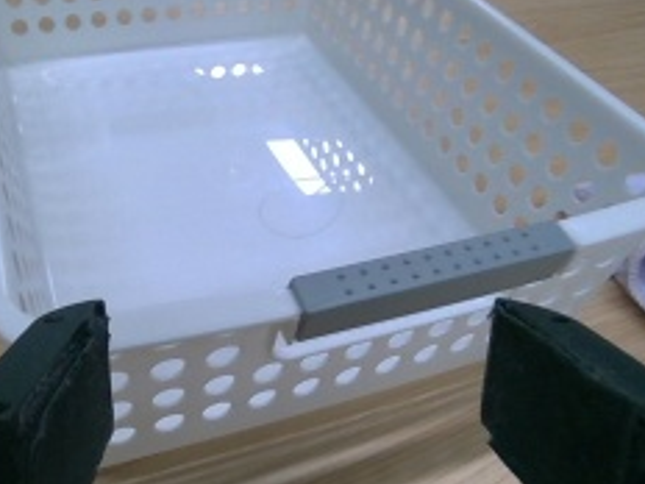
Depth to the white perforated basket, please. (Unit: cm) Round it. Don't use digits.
thirty-one centimetres
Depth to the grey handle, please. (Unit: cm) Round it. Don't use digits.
fourteen centimetres
